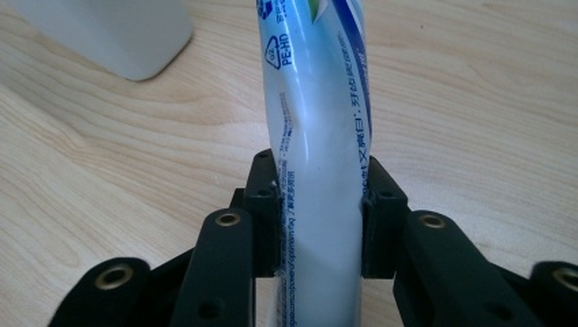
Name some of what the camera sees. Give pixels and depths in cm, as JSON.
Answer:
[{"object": "blue-and-white plastic toothpaste tube", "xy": [321, 136], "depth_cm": 7.5}]

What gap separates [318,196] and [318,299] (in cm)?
2.9

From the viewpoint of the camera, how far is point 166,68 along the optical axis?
226mm

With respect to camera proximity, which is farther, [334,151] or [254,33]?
[254,33]

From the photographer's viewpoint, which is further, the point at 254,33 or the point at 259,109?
the point at 254,33

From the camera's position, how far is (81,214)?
18.4 centimetres

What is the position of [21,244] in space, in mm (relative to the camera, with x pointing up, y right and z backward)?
(-50, -163, -180)

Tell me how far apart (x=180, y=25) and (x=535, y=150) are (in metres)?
0.247

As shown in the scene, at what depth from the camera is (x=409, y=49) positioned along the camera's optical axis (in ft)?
0.702

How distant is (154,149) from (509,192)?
8.62 inches

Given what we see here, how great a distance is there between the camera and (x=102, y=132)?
0.207 m

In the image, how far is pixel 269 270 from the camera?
0.273 feet

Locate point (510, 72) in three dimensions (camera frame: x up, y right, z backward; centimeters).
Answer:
(6.1, 15.0, -19.9)

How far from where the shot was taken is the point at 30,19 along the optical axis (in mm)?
220

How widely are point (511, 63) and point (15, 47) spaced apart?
39.0cm

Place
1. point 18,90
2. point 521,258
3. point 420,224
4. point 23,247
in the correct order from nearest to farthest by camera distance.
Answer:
point 420,224 < point 521,258 < point 23,247 < point 18,90

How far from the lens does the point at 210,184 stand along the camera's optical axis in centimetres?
18.5

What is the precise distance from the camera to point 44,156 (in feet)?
0.671
